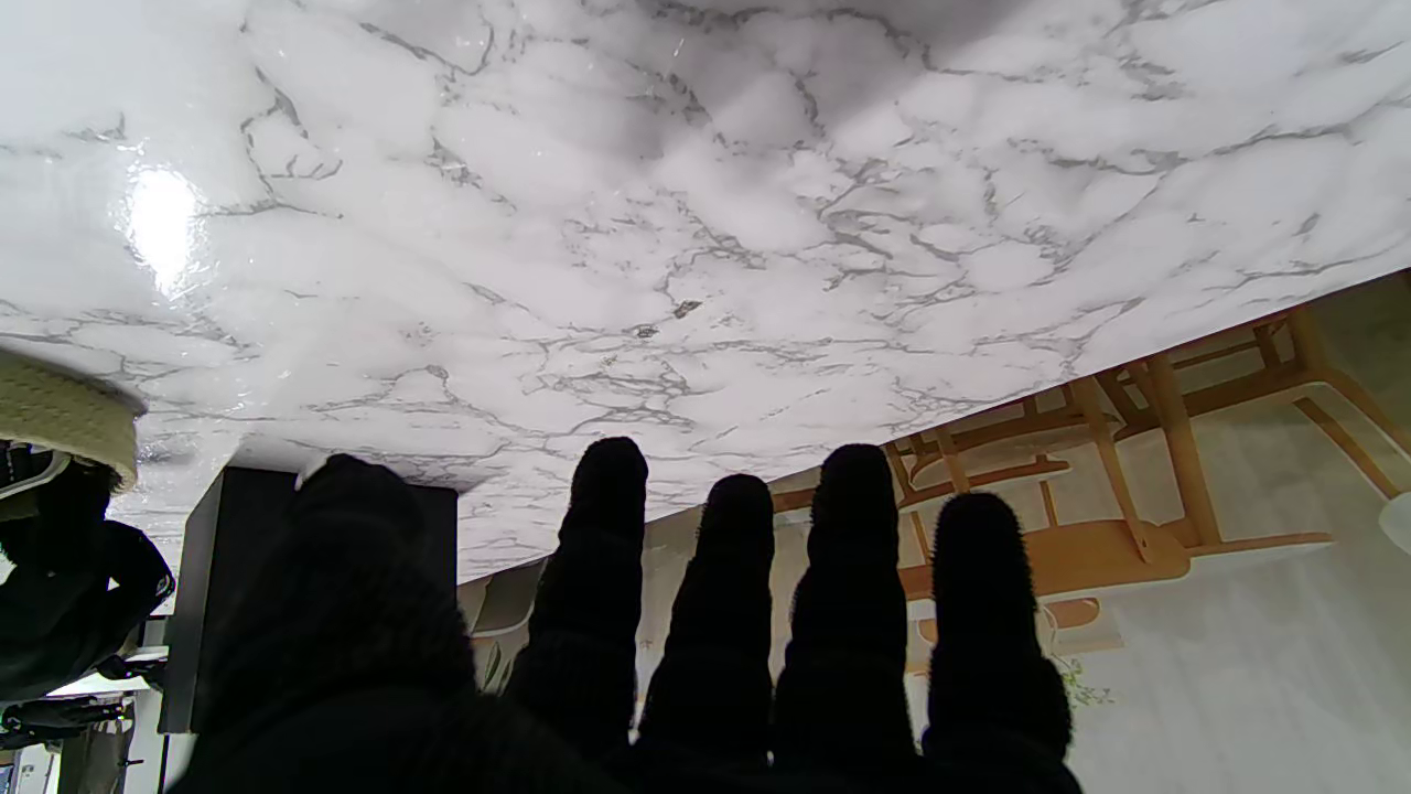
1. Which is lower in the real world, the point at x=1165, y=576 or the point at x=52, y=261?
the point at x=52, y=261
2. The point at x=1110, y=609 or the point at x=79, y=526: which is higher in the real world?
the point at x=1110, y=609
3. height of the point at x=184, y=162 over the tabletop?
0.0 centimetres
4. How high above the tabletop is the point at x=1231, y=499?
7.7 centimetres
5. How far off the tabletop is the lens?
13.8 centimetres
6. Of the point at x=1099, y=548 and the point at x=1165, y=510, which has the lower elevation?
the point at x=1165, y=510
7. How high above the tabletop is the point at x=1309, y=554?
12.8 centimetres
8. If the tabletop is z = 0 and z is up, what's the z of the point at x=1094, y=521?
7.4 centimetres
